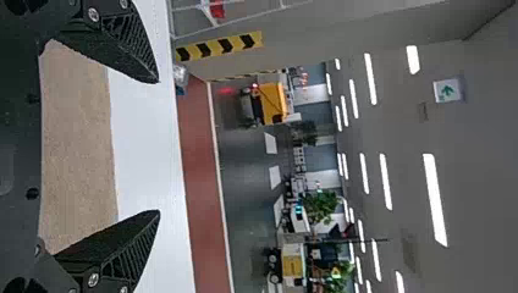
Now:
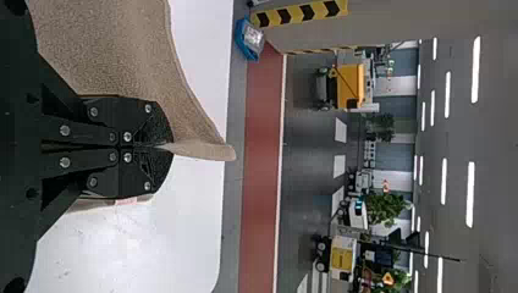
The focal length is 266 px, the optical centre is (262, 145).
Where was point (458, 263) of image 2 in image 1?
[388, 242]
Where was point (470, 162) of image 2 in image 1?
[381, 154]
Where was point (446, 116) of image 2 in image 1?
[356, 117]
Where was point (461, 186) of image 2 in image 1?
[378, 175]
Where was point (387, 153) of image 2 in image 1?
[314, 155]
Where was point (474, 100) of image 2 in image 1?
[374, 103]
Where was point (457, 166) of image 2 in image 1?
[372, 159]
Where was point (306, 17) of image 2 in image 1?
[225, 50]
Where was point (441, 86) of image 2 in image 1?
[347, 91]
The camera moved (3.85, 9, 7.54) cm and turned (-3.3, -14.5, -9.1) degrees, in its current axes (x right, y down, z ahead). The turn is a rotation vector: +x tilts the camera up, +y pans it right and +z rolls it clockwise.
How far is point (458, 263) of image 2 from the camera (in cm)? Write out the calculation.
Same point in image 1: (388, 242)
Lens distortion: small
With the camera's turn undone = (388, 242) rotated by (3.3, 14.5, 9.1) degrees = (459, 266)
Disparity in y = 266 - 263 = 3 px, too small to triangulate
Estimated depth ≈ 555.4 cm
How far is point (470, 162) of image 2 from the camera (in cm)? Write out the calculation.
Same point in image 1: (381, 154)
Lens distortion: small
With the camera's turn undone = (381, 154) rotated by (3.3, 14.5, 9.1) degrees = (471, 167)
Disparity in y = 167 - 162 = 5 px, too small to triangulate
Estimated depth ≈ 519.3 cm
